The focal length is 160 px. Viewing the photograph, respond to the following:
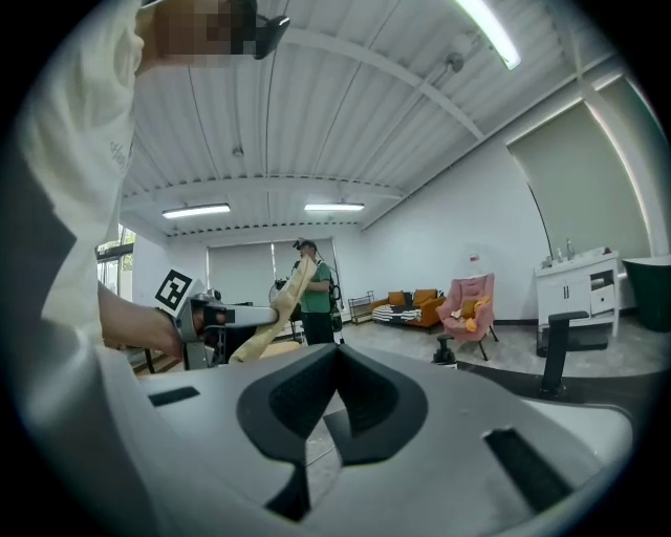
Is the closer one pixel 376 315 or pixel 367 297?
pixel 376 315

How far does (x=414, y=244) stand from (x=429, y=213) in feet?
2.448

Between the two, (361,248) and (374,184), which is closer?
(374,184)

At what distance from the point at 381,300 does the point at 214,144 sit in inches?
174.06

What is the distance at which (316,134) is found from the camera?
1.644 meters

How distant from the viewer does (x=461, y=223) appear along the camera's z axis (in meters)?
2.225

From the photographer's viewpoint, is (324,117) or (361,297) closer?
(324,117)

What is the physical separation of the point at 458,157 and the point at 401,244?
86.13 inches

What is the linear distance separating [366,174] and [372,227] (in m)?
2.078

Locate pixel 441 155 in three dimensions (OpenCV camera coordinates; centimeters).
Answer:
(185.5, -188.4, 213.3)

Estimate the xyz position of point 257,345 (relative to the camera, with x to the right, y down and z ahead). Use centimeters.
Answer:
(-10.4, 10.9, 18.3)

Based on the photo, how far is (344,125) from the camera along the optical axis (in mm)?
1558

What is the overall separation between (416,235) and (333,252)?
2.331 m

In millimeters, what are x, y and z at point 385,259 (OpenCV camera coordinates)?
(1332, -99, 4143)

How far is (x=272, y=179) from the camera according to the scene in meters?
2.248

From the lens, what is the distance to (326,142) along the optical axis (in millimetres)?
1786

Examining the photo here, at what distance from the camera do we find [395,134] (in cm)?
174.1

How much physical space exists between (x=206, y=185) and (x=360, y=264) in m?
4.162

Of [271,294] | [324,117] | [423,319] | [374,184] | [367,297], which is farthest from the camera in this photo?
[367,297]

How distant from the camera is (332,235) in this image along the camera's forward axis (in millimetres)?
4635

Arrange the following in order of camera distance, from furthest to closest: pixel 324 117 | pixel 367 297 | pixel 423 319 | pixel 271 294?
pixel 367 297
pixel 271 294
pixel 423 319
pixel 324 117

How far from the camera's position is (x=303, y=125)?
1471 mm

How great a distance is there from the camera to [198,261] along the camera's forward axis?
3337 millimetres
